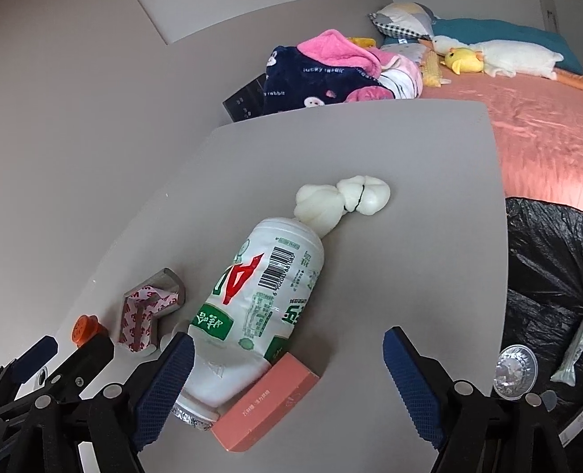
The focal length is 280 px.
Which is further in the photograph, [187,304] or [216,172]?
[216,172]

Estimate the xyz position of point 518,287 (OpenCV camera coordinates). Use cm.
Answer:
(35.3, 6.9, 31.1)

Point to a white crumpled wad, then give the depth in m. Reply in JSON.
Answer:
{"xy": [342, 199], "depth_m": 0.200}

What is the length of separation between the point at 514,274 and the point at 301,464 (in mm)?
387

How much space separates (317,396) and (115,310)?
25.2 centimetres

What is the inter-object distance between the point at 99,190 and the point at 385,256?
0.418 m

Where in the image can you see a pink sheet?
[556,130]

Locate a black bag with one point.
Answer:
[564,273]

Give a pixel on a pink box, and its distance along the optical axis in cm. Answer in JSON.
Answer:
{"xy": [266, 402], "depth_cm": 12.2}

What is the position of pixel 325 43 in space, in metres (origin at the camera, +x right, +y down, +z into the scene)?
(0.072, -0.416, 0.477)

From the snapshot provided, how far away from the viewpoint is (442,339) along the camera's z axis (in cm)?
12.6

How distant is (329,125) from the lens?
336 mm

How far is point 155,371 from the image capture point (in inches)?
2.97

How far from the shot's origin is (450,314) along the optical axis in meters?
0.133

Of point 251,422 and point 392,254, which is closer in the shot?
point 251,422

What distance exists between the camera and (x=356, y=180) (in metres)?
0.202

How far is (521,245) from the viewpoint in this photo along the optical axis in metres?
0.273

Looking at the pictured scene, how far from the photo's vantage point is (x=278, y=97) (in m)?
0.552

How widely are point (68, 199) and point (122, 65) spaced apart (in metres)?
0.243

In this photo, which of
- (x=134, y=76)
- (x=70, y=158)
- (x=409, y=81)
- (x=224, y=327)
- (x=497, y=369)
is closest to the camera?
(x=224, y=327)

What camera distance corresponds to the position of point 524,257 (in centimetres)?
27.8

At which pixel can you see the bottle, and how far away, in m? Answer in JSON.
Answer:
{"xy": [261, 299], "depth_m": 0.151}
